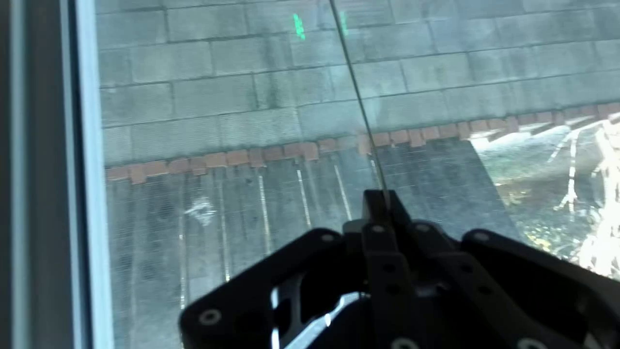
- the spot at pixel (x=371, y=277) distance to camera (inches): 3.7
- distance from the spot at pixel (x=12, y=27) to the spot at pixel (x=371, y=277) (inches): 11.3
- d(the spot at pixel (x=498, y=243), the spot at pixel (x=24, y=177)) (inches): 10.4
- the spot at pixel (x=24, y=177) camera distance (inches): 8.7
